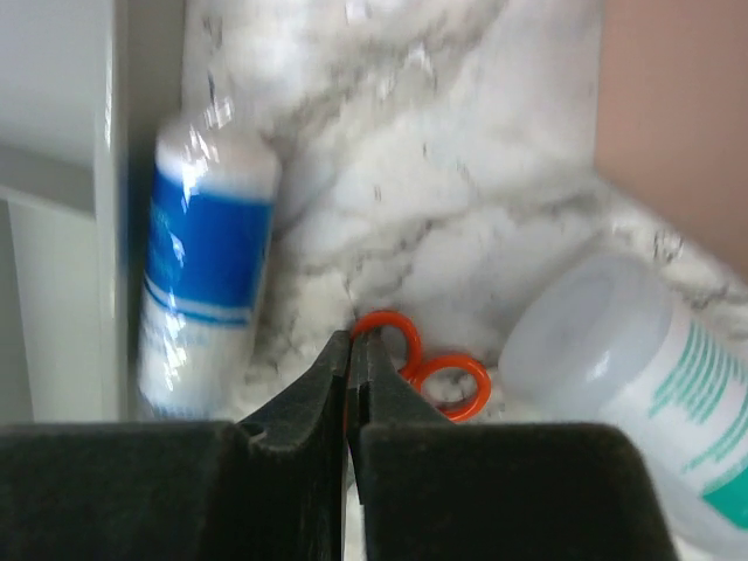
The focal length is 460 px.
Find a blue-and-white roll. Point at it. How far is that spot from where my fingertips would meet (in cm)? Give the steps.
Where the fingertips would meet: at (355, 339), depth: about 14.9 cm
Blue-and-white roll: at (205, 269), depth: about 11.5 cm
Ahead = object depth - fingertip depth = 11.5 - 14.9 = -3.4 cm
Right of the fingertips: about -3.6 cm
Down from the fingertips: about -2.2 cm
Straight-line distance = sqrt(ahead^2 + right^2 + down^2) = sqrt((-3.4)^2 + (-3.6)^2 + (-2.2)^2) = 5.4 cm
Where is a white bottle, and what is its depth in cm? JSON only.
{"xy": [631, 374], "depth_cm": 9.1}
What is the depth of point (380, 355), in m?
0.117
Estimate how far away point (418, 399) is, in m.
0.089
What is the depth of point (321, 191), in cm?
13.6
